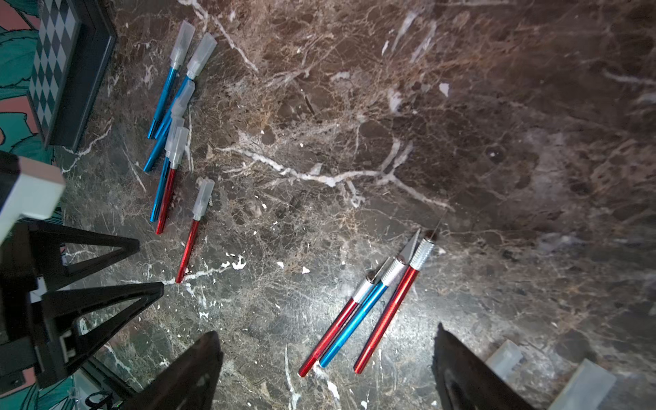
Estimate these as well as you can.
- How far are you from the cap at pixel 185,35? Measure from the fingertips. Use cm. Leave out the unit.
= 31.1
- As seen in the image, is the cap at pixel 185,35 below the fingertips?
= no
